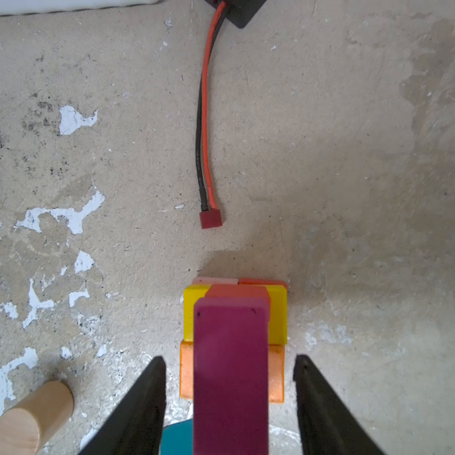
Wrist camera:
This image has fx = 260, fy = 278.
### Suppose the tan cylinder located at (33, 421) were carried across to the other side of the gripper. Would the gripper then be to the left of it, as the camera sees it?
Yes

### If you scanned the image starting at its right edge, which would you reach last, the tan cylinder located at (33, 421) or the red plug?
The tan cylinder

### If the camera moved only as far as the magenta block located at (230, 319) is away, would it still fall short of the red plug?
Yes

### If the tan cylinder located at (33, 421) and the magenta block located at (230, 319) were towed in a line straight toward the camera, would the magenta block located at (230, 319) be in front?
Yes

